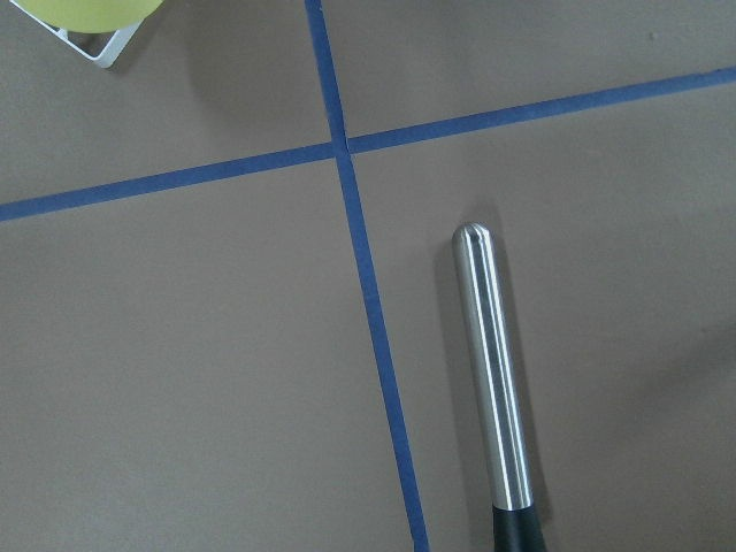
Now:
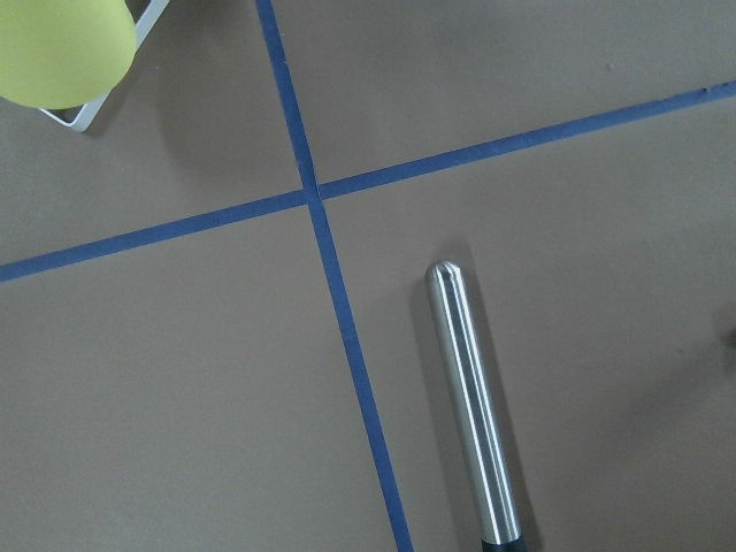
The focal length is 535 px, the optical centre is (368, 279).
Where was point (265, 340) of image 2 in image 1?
[284, 295]
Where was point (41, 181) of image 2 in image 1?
[62, 116]
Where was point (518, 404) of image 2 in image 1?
[536, 373]
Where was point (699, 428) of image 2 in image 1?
[716, 408]
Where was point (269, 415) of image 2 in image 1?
[285, 371]
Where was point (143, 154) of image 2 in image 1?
[168, 95]
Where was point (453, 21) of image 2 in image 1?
out of view
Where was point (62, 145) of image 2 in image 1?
[85, 81]
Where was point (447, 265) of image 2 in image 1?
[476, 227]
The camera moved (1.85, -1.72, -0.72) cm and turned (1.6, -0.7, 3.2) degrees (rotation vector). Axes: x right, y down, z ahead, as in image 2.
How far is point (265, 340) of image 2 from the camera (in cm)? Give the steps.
Same point in image 1: (284, 295)
Lens distortion: small
Corrected for the turn = (284, 295) rotated by (-1.6, 0.7, -3.2) degrees = (292, 314)
Shift in x = 292 - 265 = 27 px
Pixels from centre = 292 - 368 = -76 px
Depth = (focal length · move right - pixels from centre · move ahead) / shift = (535 · 1.85 - (-76) · (-0.72)) / 27 = (989.75 - 54.72) / 27 = 935.03 / 27 = 34.6 cm
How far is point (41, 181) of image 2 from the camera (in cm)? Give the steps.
Same point in image 1: (62, 116)
Lens distortion: small
Corrected for the turn = (62, 116) rotated by (-1.6, 0.7, -3.2) degrees = (65, 150)
Shift in y = 150 - 181 = -31 px
Pixels from centre = 150 - 279 = -129 px
Depth = (focal length · move down - pixels from centre · move ahead) / shift = (535 · (-1.72) - (-129) · (-0.72)) / (-31) = (-920.2 - 92.88) / (-31) = -1013.08 / (-31) = 32.7 cm
